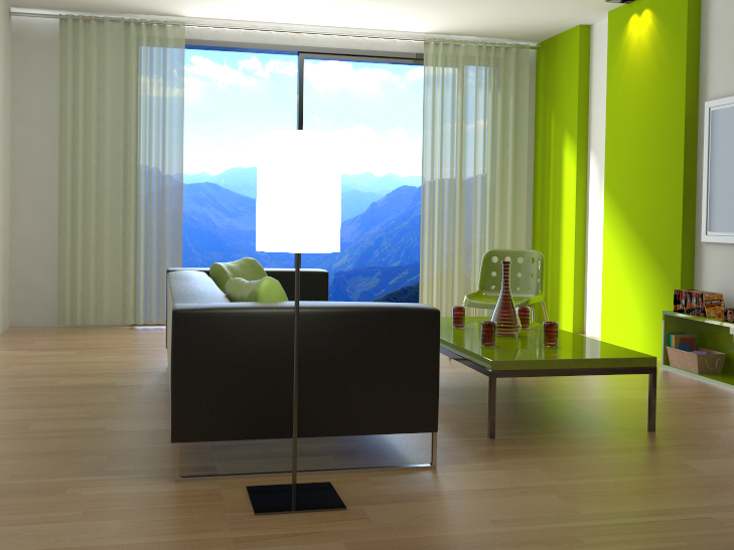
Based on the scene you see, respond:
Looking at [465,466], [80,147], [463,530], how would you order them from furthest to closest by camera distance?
[80,147] > [465,466] > [463,530]

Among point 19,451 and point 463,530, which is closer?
point 463,530

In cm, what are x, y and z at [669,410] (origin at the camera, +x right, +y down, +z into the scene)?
(155, 70, 460)

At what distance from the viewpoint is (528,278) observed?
20.7ft

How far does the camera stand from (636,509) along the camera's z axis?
3029 mm

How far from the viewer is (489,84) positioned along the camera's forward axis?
8151 mm

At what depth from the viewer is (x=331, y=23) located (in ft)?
25.0

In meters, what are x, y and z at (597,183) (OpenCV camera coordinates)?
(1.92, -0.76, 7.41)

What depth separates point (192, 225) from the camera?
45.2 feet

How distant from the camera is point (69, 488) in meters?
3.16

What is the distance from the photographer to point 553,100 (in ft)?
26.3

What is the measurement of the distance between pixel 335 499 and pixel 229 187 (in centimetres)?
1124

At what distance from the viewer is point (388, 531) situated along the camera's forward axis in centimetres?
278

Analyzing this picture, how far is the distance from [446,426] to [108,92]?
15.2 feet

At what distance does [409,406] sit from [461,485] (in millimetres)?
351

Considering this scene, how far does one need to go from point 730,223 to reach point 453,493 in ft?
11.0

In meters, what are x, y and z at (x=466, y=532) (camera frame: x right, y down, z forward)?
(0.31, 0.79, 2.78)

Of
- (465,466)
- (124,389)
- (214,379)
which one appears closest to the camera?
(214,379)

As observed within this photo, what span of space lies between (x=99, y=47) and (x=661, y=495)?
19.5ft

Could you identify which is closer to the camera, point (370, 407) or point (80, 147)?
point (370, 407)

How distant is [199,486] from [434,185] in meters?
5.29

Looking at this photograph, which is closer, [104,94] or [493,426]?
[493,426]

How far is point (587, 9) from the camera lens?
695cm
